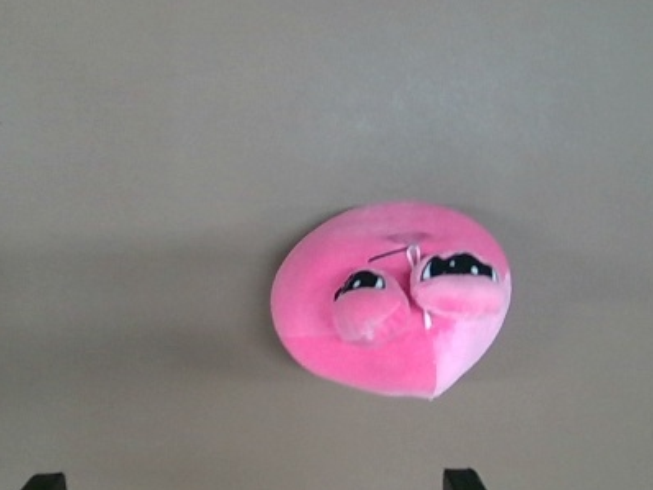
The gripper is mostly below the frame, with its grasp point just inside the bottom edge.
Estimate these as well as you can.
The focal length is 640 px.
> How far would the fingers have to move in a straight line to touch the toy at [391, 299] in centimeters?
Approximately 23.5 cm.
